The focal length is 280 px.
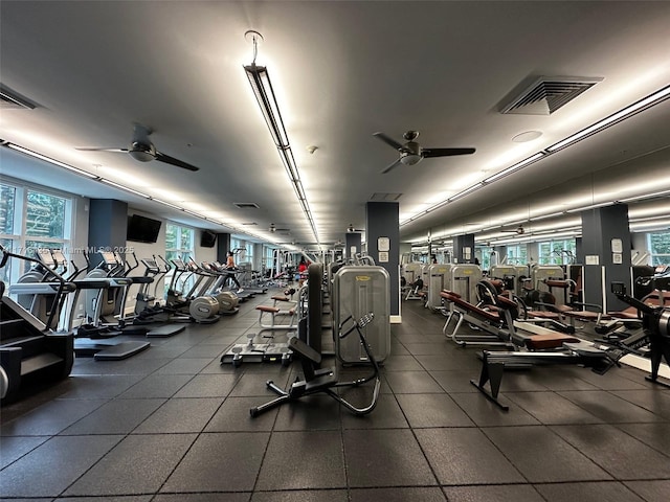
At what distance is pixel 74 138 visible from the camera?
11.2 ft

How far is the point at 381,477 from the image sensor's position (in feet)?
5.66

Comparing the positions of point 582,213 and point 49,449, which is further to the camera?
point 582,213

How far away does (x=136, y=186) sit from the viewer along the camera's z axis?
5582mm

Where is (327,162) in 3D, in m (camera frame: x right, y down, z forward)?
(-0.12, -1.34, 4.19)

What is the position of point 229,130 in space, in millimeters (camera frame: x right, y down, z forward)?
(-1199, -1378, 3143)

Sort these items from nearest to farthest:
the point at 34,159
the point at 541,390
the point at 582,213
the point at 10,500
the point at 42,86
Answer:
the point at 10,500
the point at 42,86
the point at 541,390
the point at 34,159
the point at 582,213

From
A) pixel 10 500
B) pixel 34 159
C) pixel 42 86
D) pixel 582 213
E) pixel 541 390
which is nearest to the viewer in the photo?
pixel 10 500

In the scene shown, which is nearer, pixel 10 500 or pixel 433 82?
pixel 10 500

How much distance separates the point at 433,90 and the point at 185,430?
3542 mm

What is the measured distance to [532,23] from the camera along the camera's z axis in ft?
5.78

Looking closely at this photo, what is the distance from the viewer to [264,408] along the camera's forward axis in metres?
2.47

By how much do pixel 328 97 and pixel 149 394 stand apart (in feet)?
11.2

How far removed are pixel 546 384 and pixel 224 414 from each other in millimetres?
3394

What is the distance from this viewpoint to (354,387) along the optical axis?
2.97 metres

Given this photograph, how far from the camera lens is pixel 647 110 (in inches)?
104

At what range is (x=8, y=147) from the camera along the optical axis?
3434 millimetres

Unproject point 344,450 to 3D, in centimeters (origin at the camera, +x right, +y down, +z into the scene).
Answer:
(7, 143, 197)

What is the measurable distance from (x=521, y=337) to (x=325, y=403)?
2.27 meters

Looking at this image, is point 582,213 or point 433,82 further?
point 582,213

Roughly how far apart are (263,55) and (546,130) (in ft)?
10.4

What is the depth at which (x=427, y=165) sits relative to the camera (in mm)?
4328

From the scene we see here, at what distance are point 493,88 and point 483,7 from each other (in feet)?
2.99
